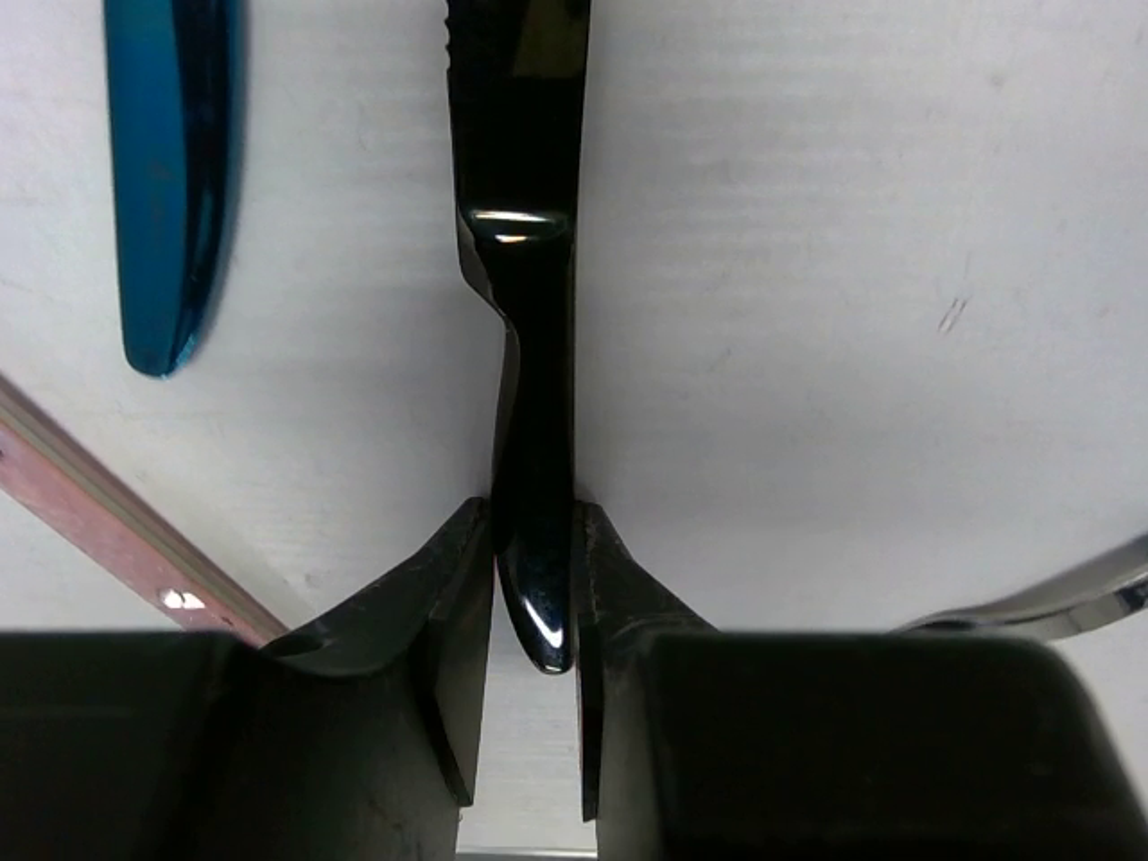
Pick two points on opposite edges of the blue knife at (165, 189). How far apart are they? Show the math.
Actual span ≈ 1.8 cm
Edge pixels: (113, 189), (234, 189)
Span in pixels = 234 - 113 = 121 px
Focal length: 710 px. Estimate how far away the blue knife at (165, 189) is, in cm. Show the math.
Depth = focal length · actual span / span in pixels = 710 · 1.8 / 121 = 10.6 cm
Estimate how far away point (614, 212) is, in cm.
11.2
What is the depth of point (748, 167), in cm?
10.8
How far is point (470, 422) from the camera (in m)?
0.136
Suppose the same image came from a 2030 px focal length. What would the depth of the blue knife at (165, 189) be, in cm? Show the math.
Depth = focal length · actual span / span in pixels = 2030 · 1.8 / 121 = 30.2 cm
